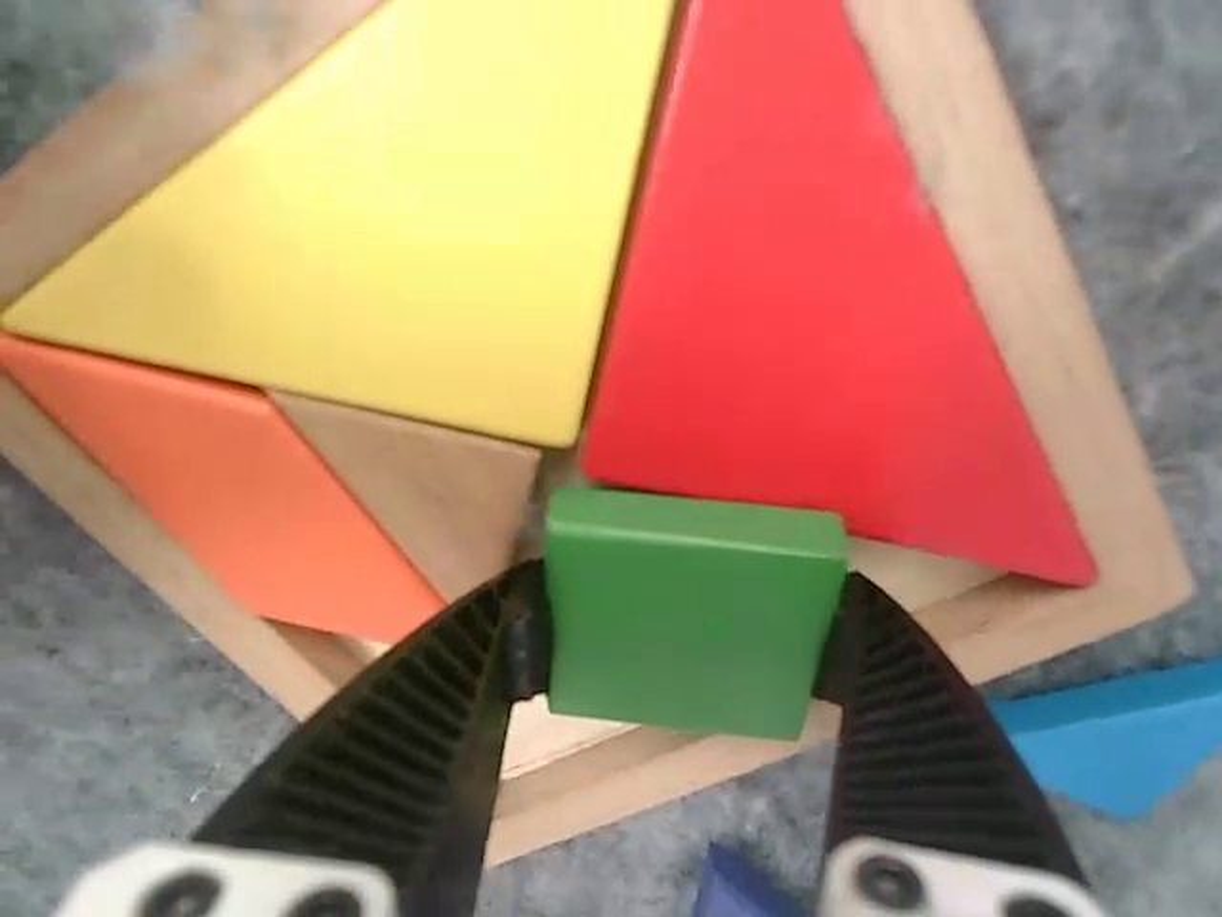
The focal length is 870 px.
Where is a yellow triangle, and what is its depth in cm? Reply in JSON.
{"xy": [403, 230], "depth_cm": 9.8}
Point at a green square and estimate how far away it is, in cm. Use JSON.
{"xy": [692, 612], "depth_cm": 10.9}
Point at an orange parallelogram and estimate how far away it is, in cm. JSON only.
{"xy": [193, 480], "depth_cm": 11.7}
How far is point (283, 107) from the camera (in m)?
0.092
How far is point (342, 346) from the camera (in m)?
0.105
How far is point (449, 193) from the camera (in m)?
0.095
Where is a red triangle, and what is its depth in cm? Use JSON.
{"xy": [802, 325], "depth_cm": 9.9}
